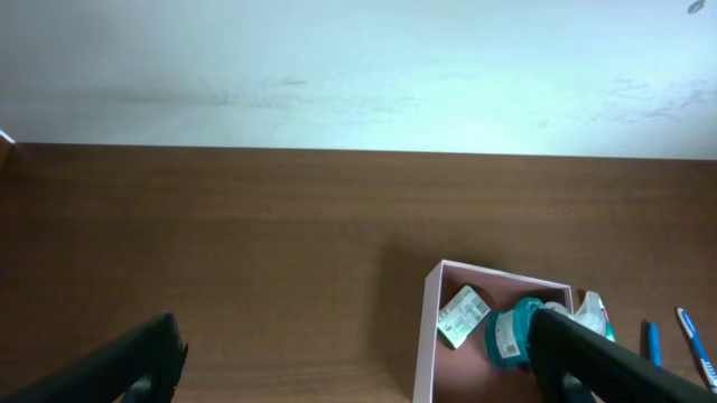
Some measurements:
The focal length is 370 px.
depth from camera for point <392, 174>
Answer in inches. approx. 27.7 inches
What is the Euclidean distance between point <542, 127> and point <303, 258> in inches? approx. 19.8 inches
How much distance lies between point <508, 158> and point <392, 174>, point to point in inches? approx. 9.9 inches
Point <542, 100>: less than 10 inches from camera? no
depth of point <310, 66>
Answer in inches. approx. 21.2 inches
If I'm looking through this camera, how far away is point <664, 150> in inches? approx. 30.0 inches
